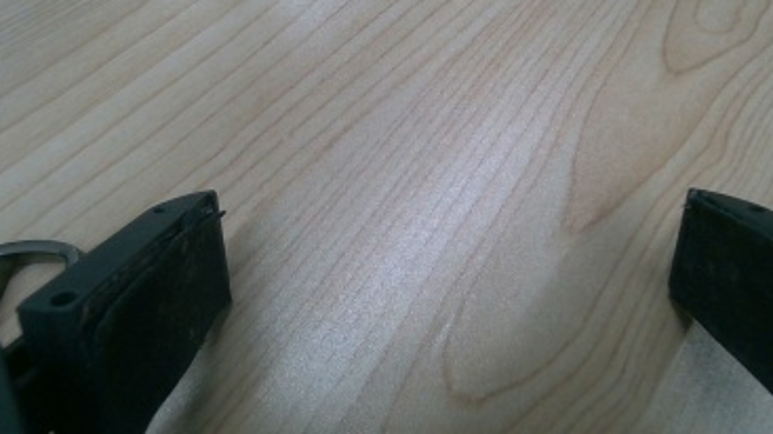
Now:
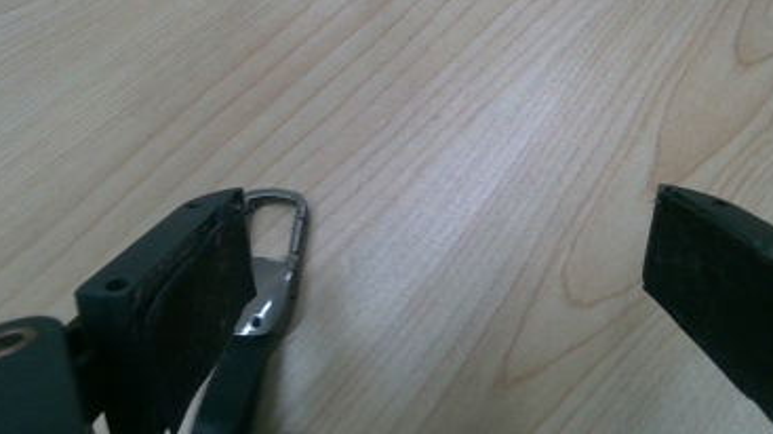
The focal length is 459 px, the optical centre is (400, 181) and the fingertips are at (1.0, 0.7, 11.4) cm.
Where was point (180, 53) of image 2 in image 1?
out of view
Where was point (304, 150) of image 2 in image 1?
[103, 186]
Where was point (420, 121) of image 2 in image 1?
[266, 144]
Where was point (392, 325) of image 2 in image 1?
out of view
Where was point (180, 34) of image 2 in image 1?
out of view
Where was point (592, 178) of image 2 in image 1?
[488, 217]
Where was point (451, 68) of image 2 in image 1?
[314, 78]
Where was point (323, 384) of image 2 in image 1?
out of view
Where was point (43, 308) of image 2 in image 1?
out of view
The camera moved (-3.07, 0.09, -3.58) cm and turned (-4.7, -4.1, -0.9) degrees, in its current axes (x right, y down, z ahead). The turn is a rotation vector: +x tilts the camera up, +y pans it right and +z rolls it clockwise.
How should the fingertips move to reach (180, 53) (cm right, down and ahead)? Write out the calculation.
Match in image 1: out of view, so can't triangulate
Depth ≈ 16.4 cm
Right of the camera = (x - centre x) * depth / focal length = (180 - 400) * 16.4 / 459 = -7.9 cm
Down from the camera = (y - centre y) * depth / focal length = (53 - 181) * 16.4 / 459 = -4.6 cm
From the fingertips = (right, down, depth) - fingertips = (-7.9, -4.6, 16.4) - (1.0, 0.7, 11.4) = (-8.9, -5.3, 5.0) cm
Would the fingertips close on that exact spot? no
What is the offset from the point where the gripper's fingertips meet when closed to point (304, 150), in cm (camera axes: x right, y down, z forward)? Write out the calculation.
Match in image 1: (103, 186)
Lens distortion: small
Without the rotation = (103, 186) rotated by (4.7, 4.1, 0.9) degrees = (147, 145)
Disparity in x = 147 - 304 = -157 px
Pixels from centre = 147 - 400 = -253 px
Depth = (focal length * move right - pixels from centre * move ahead) / disparity = (459 * (-3.07) - (-253) * (-3.58)) / (-157) = (-1409.13 - 905.74) / (-157) = -2314.87 / (-157) = 14.7 cm
Right of the camera = (x - centre x) * depth / focal length = (304 - 400) * 14.7 / 459 = -3.1 cm
Down from the camera = (y - centre y) * depth / focal length = (150 - 181) * 14.7 / 459 = -1.0 cm
From the fingertips = (right, down, depth) - fingertips = (-3.1, -1.0, 14.7) - (1.0, 0.7, 11.4) = (-4.1, -1.7, 3.3) cm
Would the fingertips close on that exact spot? no
